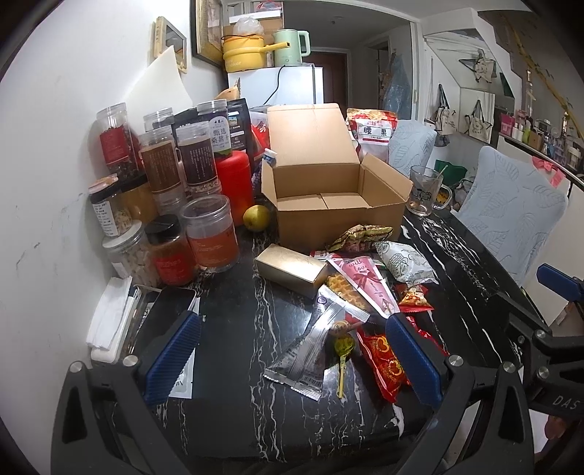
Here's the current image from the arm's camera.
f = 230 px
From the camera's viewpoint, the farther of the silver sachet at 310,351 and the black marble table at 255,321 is the black marble table.
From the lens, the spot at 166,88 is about 415 millimeters away.
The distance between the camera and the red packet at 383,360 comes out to 201 millimeters.
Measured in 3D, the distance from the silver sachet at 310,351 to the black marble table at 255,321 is 108 millimeters.
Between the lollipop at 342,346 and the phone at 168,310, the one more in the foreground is the lollipop.
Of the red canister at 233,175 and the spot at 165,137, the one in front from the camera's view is the spot at 165,137.
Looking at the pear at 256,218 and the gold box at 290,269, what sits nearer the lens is the gold box.
